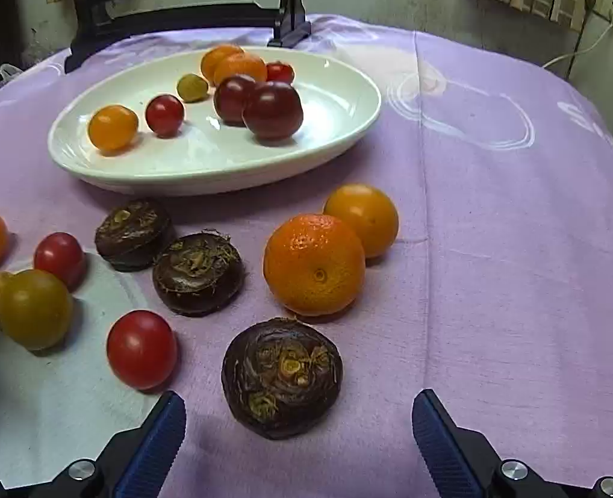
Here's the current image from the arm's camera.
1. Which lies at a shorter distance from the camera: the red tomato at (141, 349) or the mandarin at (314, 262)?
The red tomato is nearer.
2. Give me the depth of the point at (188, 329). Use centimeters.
Estimated at 15.6 centimeters.
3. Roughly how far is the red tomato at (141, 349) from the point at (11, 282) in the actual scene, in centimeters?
I'd say 8.0 centimeters.
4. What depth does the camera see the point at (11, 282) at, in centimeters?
Around 13.2 centimeters.
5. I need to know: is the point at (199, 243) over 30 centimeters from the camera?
no
